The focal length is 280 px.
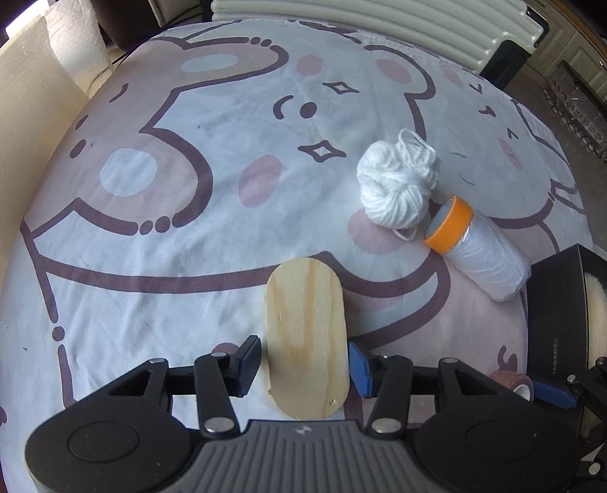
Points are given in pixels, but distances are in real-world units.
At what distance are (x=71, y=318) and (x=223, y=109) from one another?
21.8cm

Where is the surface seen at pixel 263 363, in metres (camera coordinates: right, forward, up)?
(-0.023, 0.162, -0.051)

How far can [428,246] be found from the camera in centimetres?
20.0

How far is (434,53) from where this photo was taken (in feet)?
0.92

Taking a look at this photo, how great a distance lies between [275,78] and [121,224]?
0.20m

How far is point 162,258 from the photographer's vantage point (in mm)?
176

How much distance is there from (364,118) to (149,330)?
25.0 cm

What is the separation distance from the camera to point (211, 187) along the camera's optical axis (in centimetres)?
19.3

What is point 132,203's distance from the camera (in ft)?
0.61

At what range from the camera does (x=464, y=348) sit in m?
0.18

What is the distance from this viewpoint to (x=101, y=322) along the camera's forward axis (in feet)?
0.53

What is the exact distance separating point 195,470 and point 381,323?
6.08 inches

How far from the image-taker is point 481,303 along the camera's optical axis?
193 mm

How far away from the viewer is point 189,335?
0.543 feet

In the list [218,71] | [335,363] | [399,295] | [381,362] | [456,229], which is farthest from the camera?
[218,71]

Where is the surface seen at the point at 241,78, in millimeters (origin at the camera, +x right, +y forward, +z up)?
(-62, 232, 203)

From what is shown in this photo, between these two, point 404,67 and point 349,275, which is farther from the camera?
point 404,67

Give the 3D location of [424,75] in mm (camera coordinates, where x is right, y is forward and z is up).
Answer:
(156, 268, 258)

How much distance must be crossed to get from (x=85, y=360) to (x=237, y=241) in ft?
0.47

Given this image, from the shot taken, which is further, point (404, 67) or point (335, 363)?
point (404, 67)

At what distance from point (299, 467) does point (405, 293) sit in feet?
0.52

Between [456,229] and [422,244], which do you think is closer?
[456,229]

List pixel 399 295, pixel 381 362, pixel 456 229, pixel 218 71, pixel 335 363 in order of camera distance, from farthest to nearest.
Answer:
pixel 218 71 > pixel 399 295 > pixel 456 229 > pixel 335 363 > pixel 381 362
